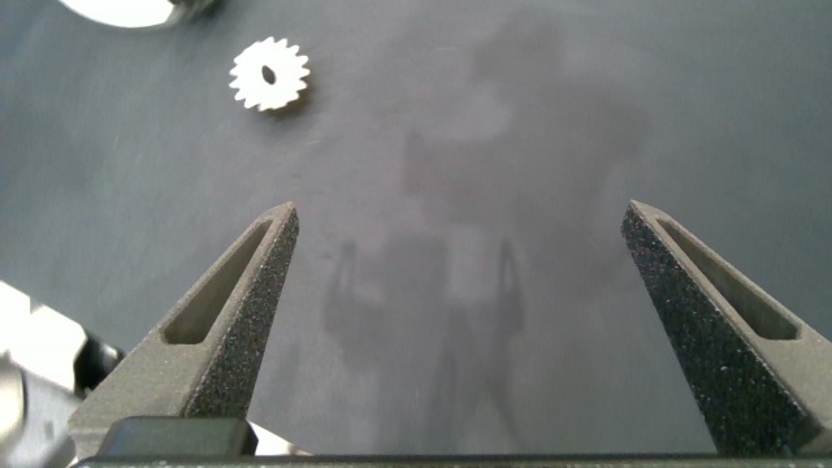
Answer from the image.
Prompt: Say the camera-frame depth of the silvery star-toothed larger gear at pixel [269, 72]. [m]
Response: Approximately 0.254 m.

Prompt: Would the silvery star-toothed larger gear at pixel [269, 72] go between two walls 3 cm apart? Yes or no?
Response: No.

